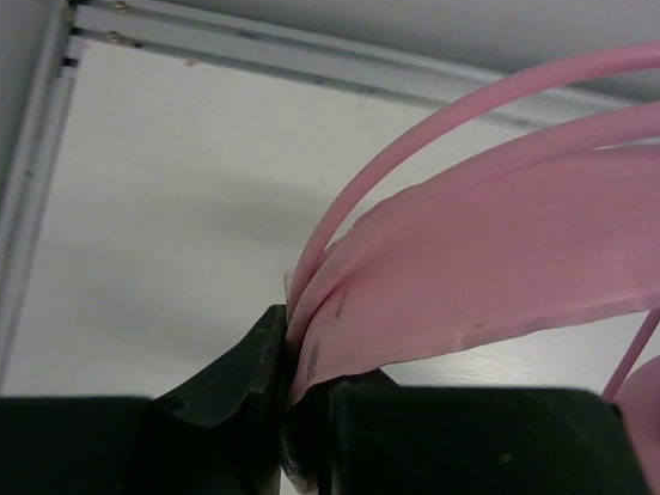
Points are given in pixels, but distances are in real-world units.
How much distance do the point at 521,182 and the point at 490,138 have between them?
36.0 centimetres

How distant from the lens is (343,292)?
0.103 m

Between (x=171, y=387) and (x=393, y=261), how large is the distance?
32.1 cm

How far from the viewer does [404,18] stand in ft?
1.390

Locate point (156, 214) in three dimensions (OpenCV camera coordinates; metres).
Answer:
(-0.143, -0.027, 0.383)

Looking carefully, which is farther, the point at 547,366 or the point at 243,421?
the point at 547,366

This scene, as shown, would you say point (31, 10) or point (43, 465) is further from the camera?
point (31, 10)

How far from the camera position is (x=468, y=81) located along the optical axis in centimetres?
44.6

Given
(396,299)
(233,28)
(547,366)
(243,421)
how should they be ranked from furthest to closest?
(233,28), (547,366), (396,299), (243,421)

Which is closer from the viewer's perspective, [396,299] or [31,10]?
[396,299]

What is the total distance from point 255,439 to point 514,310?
50 millimetres

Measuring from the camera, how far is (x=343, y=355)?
0.096 metres

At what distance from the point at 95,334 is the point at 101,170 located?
134 mm

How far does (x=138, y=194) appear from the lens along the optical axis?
1.258ft

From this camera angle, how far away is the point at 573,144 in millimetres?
88

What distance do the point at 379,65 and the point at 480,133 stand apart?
0.112 meters

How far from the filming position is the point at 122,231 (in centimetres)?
37.8

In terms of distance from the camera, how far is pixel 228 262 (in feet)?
1.259

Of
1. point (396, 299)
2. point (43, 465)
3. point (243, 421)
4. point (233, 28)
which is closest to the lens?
point (43, 465)

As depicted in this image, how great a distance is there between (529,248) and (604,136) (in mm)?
25

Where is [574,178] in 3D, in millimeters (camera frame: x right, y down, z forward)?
(45, -13, 87)

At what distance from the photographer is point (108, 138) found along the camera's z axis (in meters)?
0.387

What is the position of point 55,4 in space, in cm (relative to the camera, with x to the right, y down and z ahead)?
(-24.5, -21.7, 41.6)
